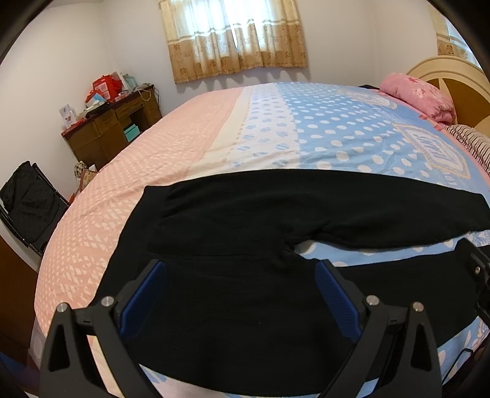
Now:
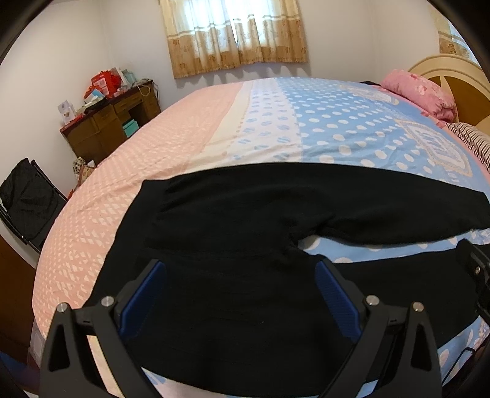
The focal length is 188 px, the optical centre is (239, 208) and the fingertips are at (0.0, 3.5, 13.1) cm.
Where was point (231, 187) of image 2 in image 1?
[231, 193]
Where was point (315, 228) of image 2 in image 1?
[310, 233]
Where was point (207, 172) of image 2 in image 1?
[207, 179]
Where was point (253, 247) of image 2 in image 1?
[251, 252]
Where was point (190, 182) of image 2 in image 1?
[190, 188]
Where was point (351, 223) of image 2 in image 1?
[347, 229]
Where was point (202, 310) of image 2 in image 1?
[202, 311]
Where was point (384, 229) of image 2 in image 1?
[379, 233]
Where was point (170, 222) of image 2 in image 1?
[171, 227]
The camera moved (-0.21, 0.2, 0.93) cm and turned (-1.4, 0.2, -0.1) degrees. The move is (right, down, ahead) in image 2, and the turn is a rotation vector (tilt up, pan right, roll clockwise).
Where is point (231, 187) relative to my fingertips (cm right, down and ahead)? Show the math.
Match in image 1: (231, 193)
Lens distortion: small
Without the rotation = (231, 193) rotated by (1.4, -0.2, 0.1) degrees = (230, 188)
Parallax in x = 230 - 231 = -1 px, too small to triangulate
Estimated depth: about 28.2 cm
Right of the camera: about -1.2 cm
Down from the camera: about -3.3 cm
From the fingertips = (right, down, depth) - fingertips = (-1.2, -3.3, 28.2) - (0.0, 3.5, 13.1) = (-1.2, -6.8, 15.1) cm
Between the fingers? no
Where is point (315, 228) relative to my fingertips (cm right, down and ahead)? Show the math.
Match in image 1: (310, 233)
Lens distortion: small
Without the rotation = (310, 233) rotated by (1.4, -0.2, 0.1) degrees = (309, 228)
Parallax in x = 309 - 315 = -6 px, too small to triangulate
Estimated depth: about 20.0 cm
Right of the camera: about 8.6 cm
Down from the camera: about 2.2 cm
From the fingertips = (right, down, depth) - fingertips = (8.6, 2.2, 20.0) - (0.0, 3.5, 13.1) = (8.6, -1.3, 6.9) cm
Between the fingers? no
